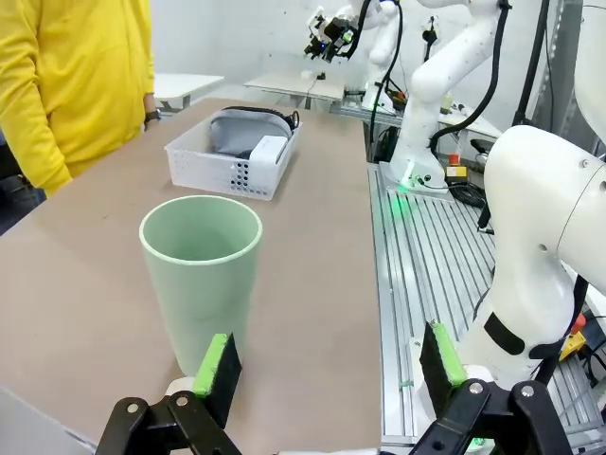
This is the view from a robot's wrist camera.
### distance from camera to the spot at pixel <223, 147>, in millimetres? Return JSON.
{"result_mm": 752}

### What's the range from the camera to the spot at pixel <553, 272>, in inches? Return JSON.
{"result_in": 11.5}

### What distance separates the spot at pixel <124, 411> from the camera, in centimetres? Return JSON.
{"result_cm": 8.2}

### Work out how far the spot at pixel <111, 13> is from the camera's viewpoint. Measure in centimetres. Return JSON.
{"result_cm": 57.6}

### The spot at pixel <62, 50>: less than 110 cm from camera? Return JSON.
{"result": true}

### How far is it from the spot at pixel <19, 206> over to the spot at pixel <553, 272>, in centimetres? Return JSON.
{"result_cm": 293.7}

